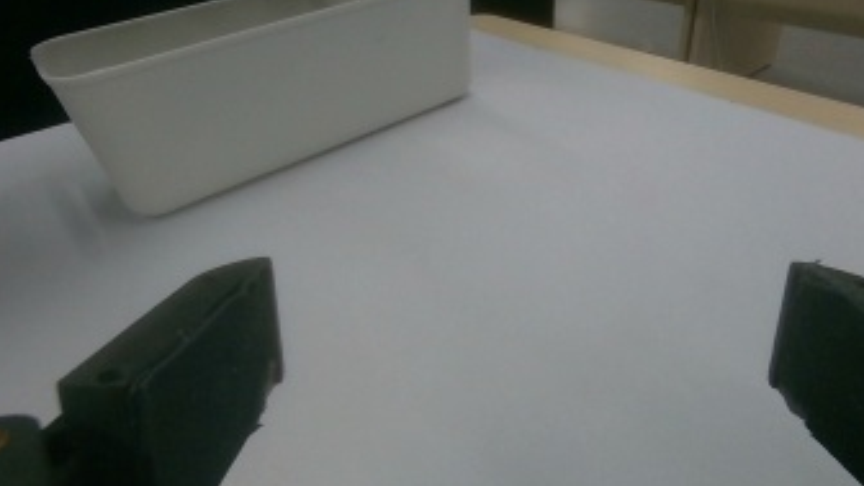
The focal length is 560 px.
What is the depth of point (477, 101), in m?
0.45
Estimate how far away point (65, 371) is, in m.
0.25
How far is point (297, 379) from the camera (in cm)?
24.2
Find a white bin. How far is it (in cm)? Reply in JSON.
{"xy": [217, 88], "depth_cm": 32.9}
